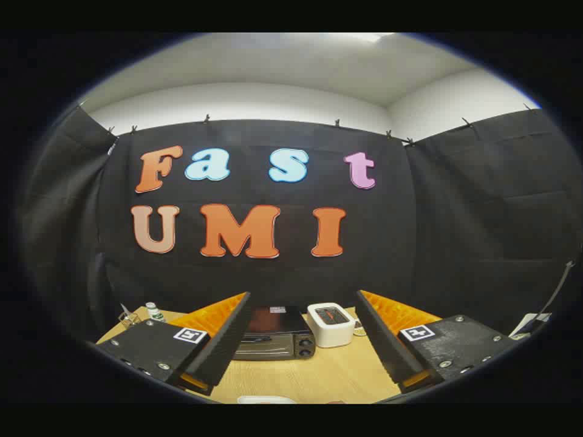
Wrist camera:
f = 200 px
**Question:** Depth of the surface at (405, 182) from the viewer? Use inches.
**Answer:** Approx. 45.8 inches

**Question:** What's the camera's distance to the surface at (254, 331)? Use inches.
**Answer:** Approx. 19.6 inches

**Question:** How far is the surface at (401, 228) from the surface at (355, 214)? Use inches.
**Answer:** Approx. 14.3 inches

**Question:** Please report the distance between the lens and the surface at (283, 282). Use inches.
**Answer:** Approx. 36.1 inches

